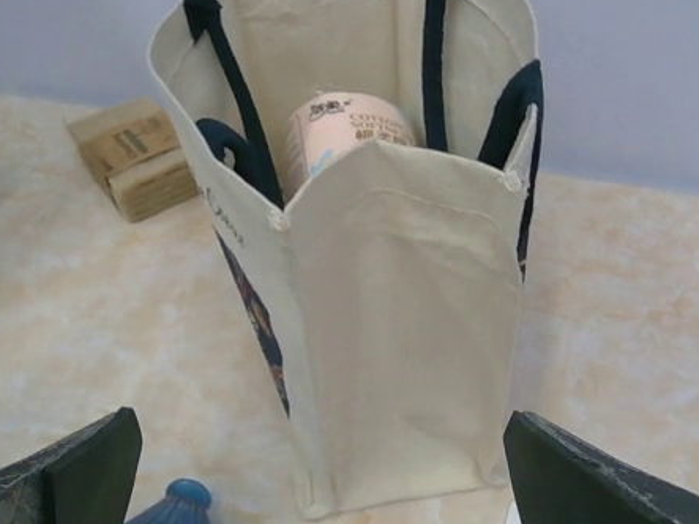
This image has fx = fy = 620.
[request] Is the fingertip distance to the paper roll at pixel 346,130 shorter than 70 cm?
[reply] Yes
